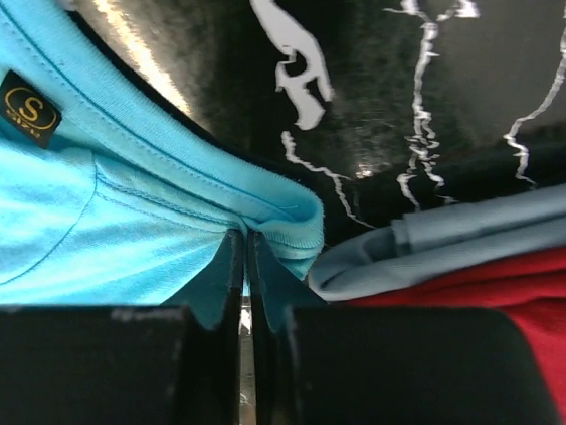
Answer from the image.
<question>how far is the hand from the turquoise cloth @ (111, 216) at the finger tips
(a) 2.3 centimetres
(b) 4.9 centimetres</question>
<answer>b</answer>
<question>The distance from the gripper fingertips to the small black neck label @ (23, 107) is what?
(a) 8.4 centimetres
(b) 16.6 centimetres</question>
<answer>a</answer>
